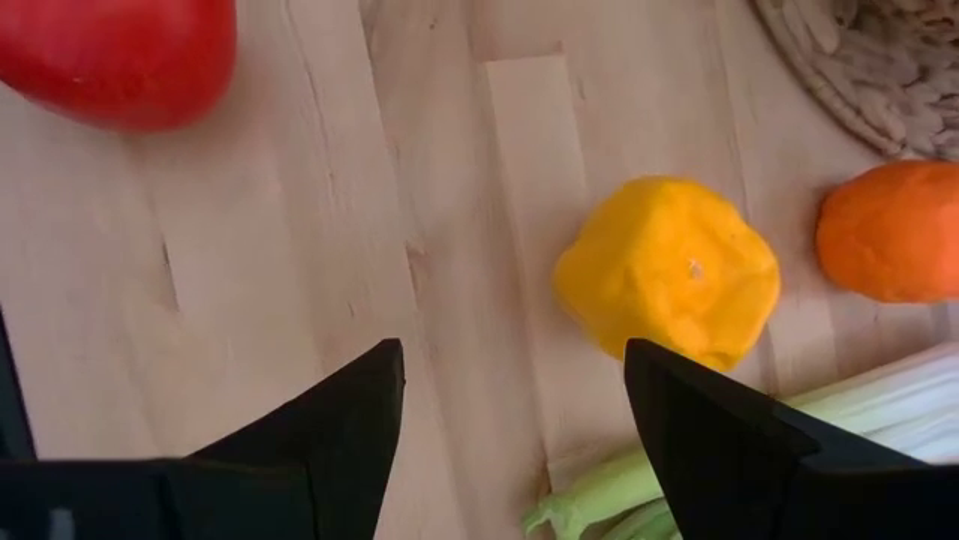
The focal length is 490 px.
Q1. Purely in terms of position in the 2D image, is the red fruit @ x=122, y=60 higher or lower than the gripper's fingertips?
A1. Higher.

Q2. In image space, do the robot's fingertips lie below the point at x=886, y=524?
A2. No.

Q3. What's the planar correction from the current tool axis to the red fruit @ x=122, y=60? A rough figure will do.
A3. Left by 11cm and up by 6cm.

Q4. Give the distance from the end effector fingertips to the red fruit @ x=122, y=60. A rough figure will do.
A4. 14cm.

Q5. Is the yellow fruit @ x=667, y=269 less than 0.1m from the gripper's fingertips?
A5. Yes

